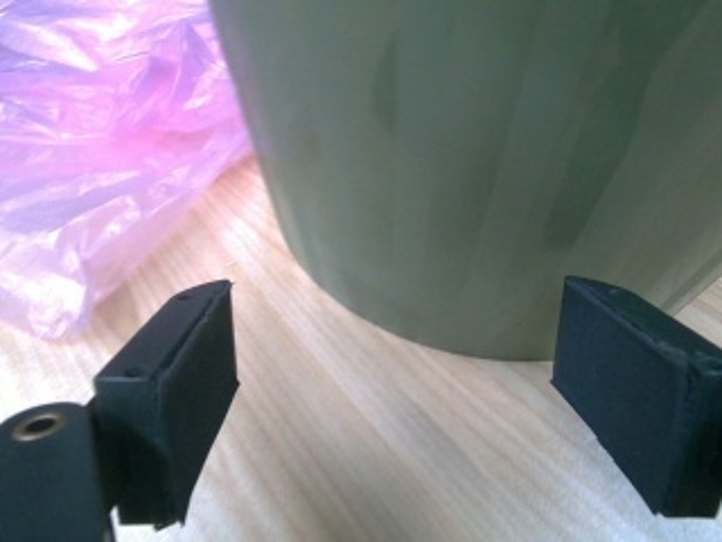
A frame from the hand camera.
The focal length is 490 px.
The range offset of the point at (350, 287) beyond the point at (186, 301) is 57 mm.
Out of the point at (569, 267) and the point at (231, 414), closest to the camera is the point at (569, 267).
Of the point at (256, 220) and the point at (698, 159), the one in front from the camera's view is the point at (698, 159).
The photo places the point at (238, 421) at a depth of 131 mm.
